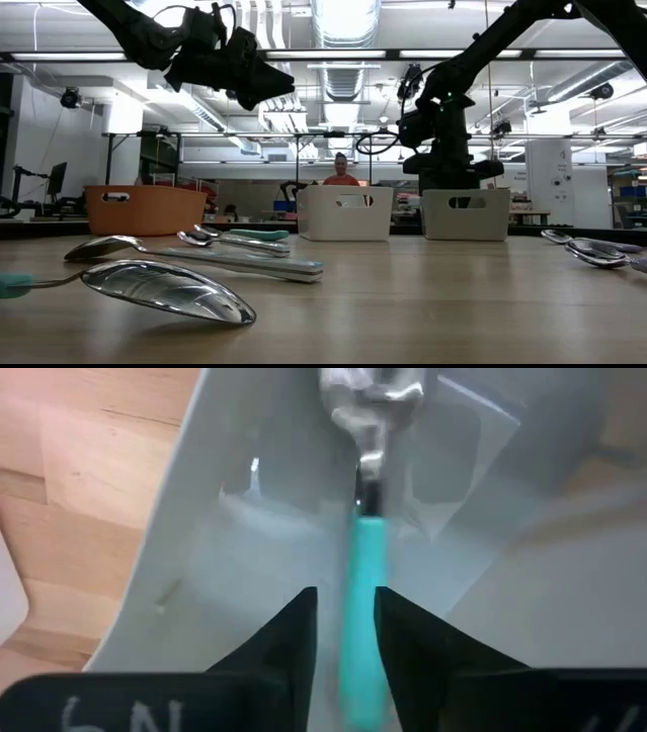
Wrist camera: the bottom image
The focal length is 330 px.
1. Q: in the end effector's frame, how should the end effector translate to align with the pale grey plastic bin at (238, 520)?
A: left 48 mm and up 16 mm
B: right 48 mm and up 16 mm
A
2. How far does the hand have to reach forward to get level with the pale grey plastic bin at (238, 520)?
A: 175 mm
B: 44 mm
C: 349 mm
D: 88 mm
B
